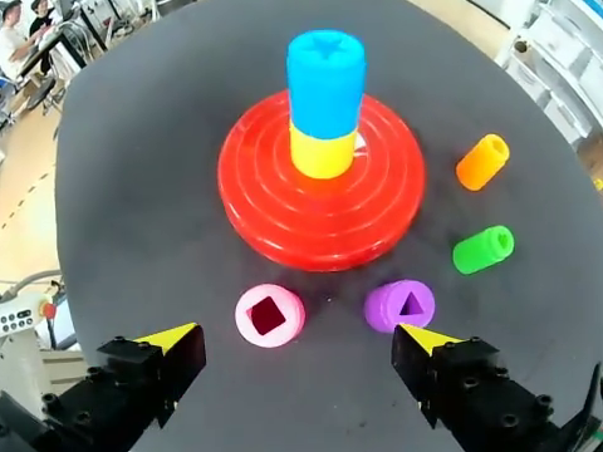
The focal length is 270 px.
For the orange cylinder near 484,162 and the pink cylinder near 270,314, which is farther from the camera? Farther: the orange cylinder
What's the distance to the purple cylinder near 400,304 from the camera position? 5.3 inches from the camera.
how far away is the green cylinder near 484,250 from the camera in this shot Approximately 6.0 inches.
